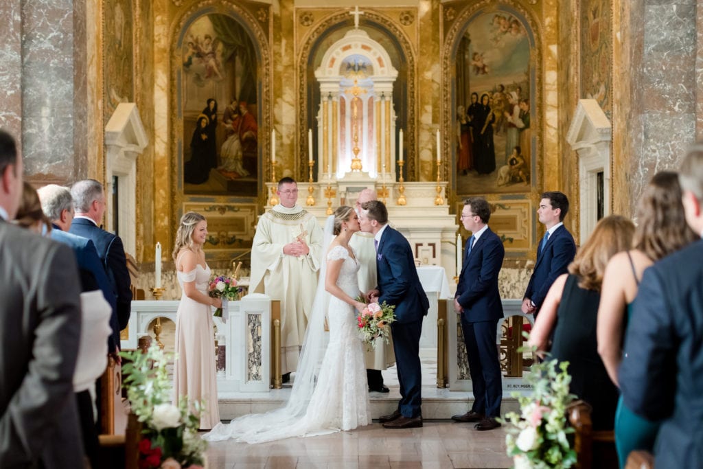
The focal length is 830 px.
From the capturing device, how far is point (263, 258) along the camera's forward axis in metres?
8.38

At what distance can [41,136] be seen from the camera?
869cm

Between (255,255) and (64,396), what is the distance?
594 centimetres

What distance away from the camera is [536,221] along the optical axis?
1440 centimetres

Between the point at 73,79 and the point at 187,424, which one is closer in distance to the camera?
the point at 187,424

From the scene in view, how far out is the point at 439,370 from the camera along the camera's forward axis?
771cm

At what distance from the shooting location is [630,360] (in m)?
2.68

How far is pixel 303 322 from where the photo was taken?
8242mm

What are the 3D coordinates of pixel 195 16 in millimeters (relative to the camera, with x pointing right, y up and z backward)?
(-2729, 3803, -14523)

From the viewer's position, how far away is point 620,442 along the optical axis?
3.16 metres

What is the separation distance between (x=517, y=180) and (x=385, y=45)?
3718 millimetres

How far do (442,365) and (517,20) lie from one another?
8.81 m

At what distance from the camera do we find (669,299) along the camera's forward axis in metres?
2.53

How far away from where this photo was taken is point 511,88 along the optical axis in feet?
48.6

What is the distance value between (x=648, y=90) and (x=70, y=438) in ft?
24.6

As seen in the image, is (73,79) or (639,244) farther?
(73,79)

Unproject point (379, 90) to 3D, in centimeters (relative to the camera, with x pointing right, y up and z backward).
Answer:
(49, 248, -1435)

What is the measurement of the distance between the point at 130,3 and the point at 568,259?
8724 millimetres

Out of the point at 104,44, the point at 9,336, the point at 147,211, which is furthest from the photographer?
the point at 147,211

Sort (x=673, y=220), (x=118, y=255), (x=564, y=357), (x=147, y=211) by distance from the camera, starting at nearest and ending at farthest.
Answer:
(x=673, y=220)
(x=564, y=357)
(x=118, y=255)
(x=147, y=211)

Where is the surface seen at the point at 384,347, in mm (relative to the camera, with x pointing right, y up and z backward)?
(301, -1023, -7504)

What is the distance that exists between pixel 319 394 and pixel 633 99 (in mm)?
4830
